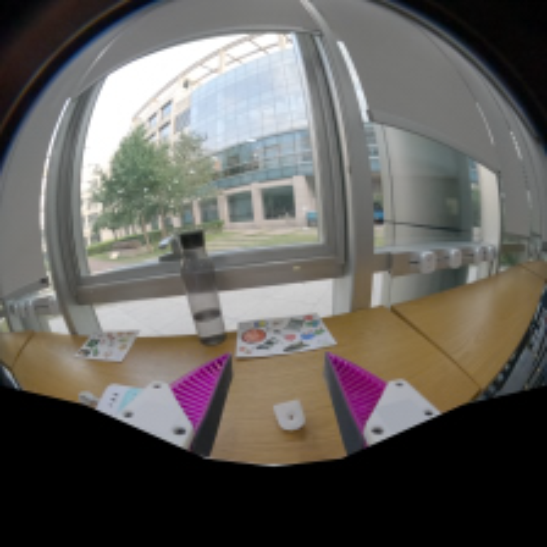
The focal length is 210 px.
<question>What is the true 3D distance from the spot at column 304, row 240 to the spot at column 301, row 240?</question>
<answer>7 millimetres</answer>
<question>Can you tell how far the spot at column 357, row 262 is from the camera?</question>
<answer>517 millimetres</answer>
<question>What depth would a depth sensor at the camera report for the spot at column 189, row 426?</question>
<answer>65 millimetres</answer>
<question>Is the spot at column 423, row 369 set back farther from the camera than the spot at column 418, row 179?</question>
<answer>No</answer>
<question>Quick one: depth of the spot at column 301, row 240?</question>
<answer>597 millimetres</answer>
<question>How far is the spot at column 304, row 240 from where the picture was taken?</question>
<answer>598 millimetres</answer>
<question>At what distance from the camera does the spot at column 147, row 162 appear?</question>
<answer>484 millimetres</answer>
